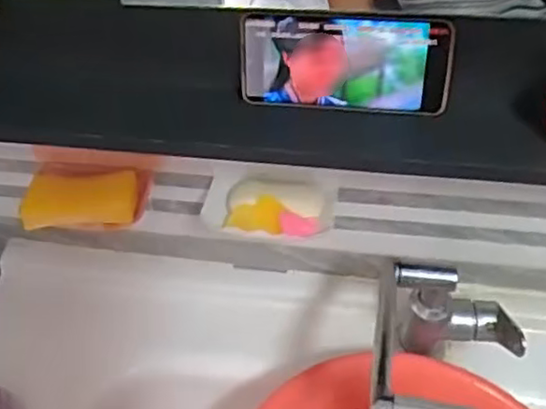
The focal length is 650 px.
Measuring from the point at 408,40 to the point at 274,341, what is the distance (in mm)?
395

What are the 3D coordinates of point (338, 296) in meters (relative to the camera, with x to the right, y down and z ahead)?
(0.078, 0.109, 0.775)

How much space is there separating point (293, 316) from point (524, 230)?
0.897ft

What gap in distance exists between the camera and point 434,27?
50.1cm

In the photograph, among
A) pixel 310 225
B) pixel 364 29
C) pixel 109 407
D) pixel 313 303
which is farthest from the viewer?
pixel 313 303

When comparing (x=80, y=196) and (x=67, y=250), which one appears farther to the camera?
(x=67, y=250)

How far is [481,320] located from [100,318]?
0.402 meters

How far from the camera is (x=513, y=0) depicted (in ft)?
2.788

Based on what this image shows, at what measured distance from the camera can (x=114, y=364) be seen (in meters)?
0.705

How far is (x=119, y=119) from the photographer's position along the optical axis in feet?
2.534

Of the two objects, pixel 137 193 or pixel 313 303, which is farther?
pixel 313 303

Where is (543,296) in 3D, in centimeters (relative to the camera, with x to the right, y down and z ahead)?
(29.8, 10.1, 71.9)

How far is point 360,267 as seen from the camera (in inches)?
29.40

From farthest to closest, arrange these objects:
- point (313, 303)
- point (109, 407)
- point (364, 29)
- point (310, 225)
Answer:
point (313, 303)
point (109, 407)
point (310, 225)
point (364, 29)

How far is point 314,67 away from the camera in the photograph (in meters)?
0.525

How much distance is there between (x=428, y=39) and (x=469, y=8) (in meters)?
0.414

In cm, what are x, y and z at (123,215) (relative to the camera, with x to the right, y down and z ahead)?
(-15.0, 1.1, 65.5)

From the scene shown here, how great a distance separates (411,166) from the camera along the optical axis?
52.4 centimetres

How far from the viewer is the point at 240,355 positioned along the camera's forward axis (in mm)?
754

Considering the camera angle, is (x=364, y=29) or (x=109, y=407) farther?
(x=109, y=407)

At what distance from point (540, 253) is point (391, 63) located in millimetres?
301

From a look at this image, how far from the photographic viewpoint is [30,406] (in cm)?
65.2

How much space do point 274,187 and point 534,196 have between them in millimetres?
256
